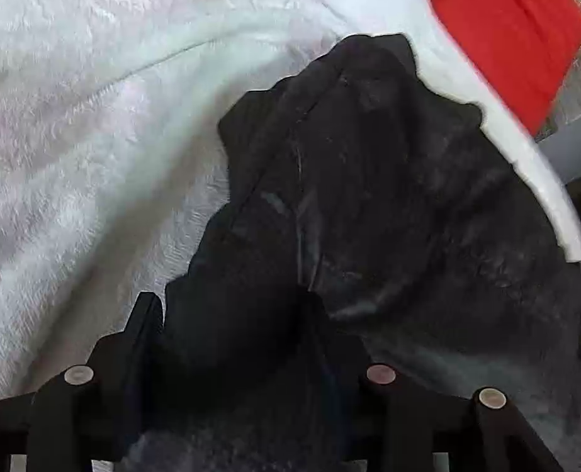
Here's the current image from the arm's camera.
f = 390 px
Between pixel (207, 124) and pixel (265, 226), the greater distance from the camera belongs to pixel (207, 124).
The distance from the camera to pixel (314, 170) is 14.2 cm.
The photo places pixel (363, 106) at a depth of 16.5 cm.
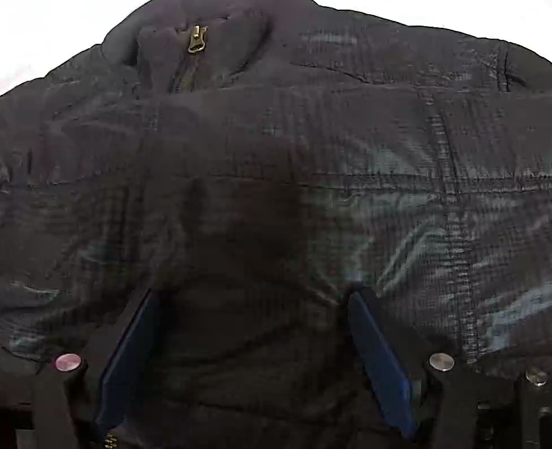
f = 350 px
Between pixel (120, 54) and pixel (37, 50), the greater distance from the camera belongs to pixel (37, 50).
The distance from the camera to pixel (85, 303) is 11.6 cm.
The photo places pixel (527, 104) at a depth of 15.0 cm.
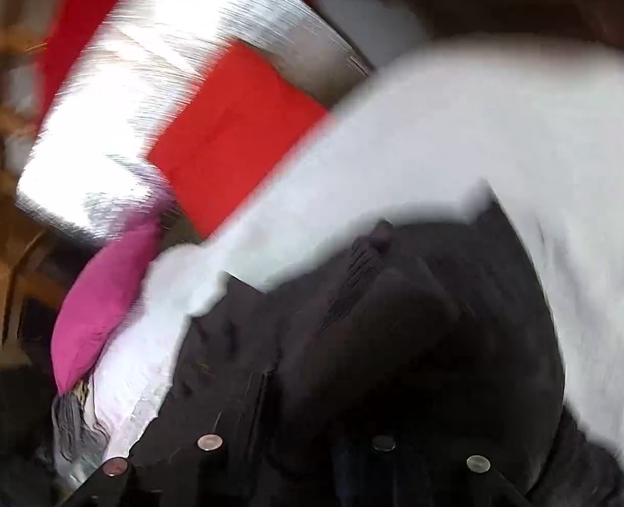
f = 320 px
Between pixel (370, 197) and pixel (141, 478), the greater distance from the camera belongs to pixel (370, 197).
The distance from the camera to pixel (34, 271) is 70.5 cm.
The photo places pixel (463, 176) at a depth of 23.6 cm.
